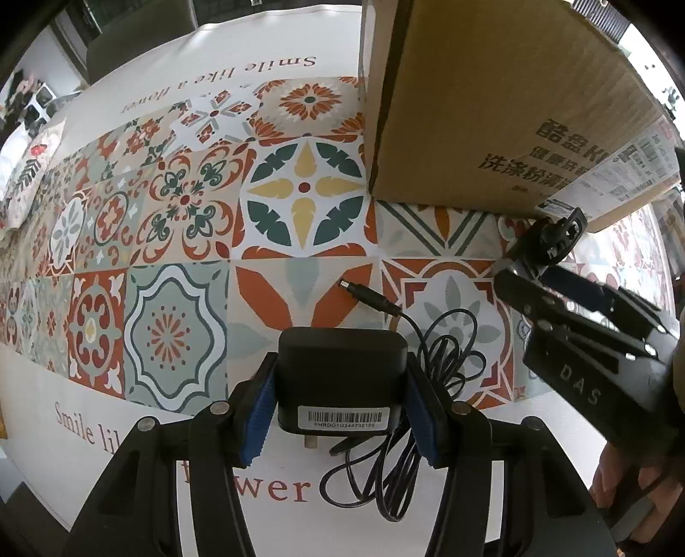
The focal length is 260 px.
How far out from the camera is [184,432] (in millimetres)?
65

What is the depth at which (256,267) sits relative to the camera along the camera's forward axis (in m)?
0.154

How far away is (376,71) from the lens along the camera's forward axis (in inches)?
3.28

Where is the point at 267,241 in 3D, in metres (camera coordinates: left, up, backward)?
(0.045, 0.031, -0.158)

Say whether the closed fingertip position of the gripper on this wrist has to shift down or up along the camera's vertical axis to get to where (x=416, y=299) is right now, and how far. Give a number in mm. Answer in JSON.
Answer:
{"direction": "up", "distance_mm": 30}

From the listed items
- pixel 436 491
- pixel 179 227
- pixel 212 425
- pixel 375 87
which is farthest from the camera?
pixel 179 227

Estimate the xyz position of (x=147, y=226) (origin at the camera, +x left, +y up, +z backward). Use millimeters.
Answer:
(150, 51, -160)

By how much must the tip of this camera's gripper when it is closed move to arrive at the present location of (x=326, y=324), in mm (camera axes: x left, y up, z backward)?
(8, 16, -17)

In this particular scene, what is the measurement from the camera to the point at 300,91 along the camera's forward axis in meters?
0.188

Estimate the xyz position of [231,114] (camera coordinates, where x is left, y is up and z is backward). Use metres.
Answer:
(0.097, 0.159, -0.183)

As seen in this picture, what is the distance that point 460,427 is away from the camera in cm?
6.6

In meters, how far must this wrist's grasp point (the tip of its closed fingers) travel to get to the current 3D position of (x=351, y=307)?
0.033

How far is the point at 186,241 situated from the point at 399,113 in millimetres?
153

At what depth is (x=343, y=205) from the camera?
16.3cm

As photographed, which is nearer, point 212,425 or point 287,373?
point 212,425

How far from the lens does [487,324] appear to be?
0.487 ft

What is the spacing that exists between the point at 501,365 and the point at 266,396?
5.66 inches

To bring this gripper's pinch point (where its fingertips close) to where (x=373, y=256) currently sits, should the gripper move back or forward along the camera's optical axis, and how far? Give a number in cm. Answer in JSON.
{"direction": "forward", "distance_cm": 2.6}

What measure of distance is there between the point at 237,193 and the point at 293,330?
0.114 metres

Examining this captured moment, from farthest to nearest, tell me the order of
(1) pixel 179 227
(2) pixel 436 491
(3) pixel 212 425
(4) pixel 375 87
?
(1) pixel 179 227, (2) pixel 436 491, (4) pixel 375 87, (3) pixel 212 425

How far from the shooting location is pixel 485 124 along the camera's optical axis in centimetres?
8.1

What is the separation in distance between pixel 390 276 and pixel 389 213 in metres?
0.042

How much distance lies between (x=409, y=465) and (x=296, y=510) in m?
0.087

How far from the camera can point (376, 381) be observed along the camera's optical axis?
0.097m

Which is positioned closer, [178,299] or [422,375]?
[422,375]

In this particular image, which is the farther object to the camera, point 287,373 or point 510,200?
point 510,200

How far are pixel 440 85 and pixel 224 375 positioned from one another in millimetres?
178
